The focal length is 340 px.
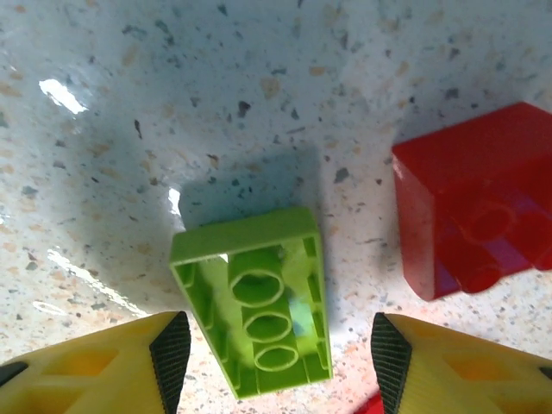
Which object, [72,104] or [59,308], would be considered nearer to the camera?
[72,104]

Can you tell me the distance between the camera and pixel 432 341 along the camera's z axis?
0.071m

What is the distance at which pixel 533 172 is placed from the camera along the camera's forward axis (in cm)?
6.1

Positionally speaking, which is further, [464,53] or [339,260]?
[339,260]

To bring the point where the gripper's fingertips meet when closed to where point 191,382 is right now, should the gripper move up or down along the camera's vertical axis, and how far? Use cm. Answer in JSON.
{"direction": "down", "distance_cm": 3.0}

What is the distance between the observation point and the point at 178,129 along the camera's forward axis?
0.066 meters

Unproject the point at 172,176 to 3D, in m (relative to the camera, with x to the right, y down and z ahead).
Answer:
(-0.022, -0.006, 0.072)

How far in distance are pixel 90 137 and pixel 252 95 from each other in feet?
0.107

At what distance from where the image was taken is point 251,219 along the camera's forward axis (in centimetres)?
7.5

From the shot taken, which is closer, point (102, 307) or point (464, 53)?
point (464, 53)

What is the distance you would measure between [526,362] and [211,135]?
0.075m

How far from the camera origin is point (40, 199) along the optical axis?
71 millimetres

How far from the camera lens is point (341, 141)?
73mm

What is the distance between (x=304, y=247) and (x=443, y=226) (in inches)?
1.15

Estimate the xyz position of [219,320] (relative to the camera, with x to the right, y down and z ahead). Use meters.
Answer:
(-0.015, 0.031, 0.091)

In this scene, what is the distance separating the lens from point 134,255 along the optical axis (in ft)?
0.273

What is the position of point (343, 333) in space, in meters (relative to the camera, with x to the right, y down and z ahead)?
(0.024, 0.044, 0.117)

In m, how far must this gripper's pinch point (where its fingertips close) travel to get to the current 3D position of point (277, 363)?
0.014

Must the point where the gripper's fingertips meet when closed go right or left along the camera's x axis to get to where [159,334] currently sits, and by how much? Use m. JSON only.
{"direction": "left", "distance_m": 0.027}

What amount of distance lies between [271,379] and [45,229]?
7.8 centimetres

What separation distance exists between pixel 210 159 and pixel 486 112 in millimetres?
62

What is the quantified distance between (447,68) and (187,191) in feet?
0.197

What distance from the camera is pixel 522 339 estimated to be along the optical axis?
5.49 inches

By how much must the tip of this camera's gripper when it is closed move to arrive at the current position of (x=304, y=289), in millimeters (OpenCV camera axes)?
(6, -12, -1)

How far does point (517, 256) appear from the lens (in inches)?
2.90
